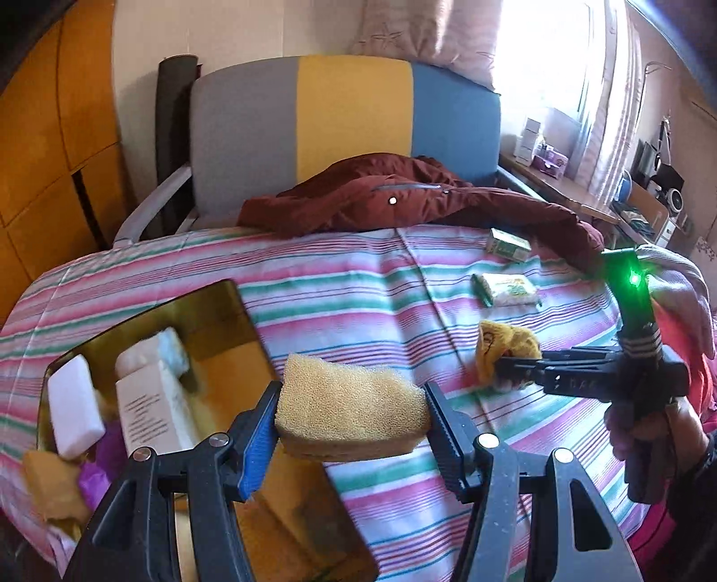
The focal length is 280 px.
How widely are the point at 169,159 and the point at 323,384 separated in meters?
1.11

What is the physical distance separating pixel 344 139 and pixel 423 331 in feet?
2.50

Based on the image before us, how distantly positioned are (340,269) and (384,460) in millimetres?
232

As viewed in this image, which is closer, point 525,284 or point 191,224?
point 525,284

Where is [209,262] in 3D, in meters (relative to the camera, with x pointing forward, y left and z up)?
(0.350, 0.203, 0.071)

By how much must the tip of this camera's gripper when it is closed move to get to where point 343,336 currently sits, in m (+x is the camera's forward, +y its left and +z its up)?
(0.146, 0.009, 0.011)

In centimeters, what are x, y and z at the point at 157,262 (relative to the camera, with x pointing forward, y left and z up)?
(35.2, 30.8, 7.9)

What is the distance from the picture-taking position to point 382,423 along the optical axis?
0.323 feet

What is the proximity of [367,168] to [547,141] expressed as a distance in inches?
54.76

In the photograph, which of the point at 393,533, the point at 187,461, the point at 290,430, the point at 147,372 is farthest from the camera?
the point at 147,372

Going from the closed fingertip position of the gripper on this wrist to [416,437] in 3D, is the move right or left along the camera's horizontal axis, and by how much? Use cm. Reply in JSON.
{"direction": "right", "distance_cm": 2.6}

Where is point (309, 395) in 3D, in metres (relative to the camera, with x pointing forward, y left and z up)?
(0.101, 0.016, -0.032)

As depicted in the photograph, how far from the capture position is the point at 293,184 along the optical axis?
84.1cm

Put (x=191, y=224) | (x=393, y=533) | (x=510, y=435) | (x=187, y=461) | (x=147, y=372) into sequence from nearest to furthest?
(x=187, y=461)
(x=393, y=533)
(x=147, y=372)
(x=510, y=435)
(x=191, y=224)

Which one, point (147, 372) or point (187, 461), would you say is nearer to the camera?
point (187, 461)

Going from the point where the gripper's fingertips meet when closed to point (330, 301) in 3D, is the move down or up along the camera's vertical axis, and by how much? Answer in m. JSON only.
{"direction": "up", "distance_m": 0.046}

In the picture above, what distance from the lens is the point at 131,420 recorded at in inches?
5.70

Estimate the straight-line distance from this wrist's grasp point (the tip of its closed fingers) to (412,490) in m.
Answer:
0.12

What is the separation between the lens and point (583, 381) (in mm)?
131

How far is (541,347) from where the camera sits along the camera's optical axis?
0.28 meters

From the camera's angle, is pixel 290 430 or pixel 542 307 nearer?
pixel 290 430

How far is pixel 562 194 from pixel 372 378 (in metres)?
1.12

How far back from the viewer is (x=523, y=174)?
36.35 inches

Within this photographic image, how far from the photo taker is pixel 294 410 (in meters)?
0.10

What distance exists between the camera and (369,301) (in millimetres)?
314

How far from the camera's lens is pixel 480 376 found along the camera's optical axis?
24.3cm

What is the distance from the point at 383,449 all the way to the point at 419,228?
39.4 centimetres
